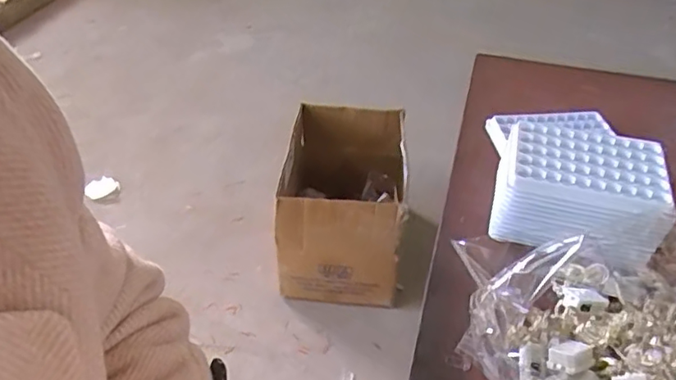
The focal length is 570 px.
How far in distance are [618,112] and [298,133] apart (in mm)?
835

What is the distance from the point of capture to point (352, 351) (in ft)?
4.047

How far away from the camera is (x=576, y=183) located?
18.27 inches

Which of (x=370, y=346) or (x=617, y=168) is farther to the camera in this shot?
(x=370, y=346)

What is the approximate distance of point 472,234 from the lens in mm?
510

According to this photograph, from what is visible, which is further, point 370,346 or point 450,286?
point 370,346

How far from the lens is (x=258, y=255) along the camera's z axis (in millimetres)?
1434

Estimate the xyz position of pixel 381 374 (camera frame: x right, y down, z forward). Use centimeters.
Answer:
(9.1, 39.1, 119.7)

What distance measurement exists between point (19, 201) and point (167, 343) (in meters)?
0.160

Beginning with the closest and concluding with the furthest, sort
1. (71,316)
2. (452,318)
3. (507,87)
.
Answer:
(71,316) < (452,318) < (507,87)

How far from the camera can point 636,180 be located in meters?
0.467

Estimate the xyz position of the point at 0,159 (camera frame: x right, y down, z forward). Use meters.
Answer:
(-0.136, -0.012, 0.229)

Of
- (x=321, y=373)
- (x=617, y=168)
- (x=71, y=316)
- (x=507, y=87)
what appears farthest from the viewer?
(x=321, y=373)

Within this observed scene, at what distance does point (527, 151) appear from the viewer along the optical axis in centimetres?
49.4

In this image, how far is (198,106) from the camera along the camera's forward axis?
84.15 inches

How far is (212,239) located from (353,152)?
1.469ft

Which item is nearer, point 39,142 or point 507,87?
point 39,142

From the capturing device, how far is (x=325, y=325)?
4.258ft

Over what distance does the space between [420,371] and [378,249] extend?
31.30 inches

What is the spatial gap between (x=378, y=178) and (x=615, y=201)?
0.781 meters

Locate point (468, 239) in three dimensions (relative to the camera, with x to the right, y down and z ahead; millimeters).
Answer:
(116, 44, 504)

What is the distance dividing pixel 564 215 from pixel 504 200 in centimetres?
4.8

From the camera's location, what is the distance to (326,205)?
46.58 inches
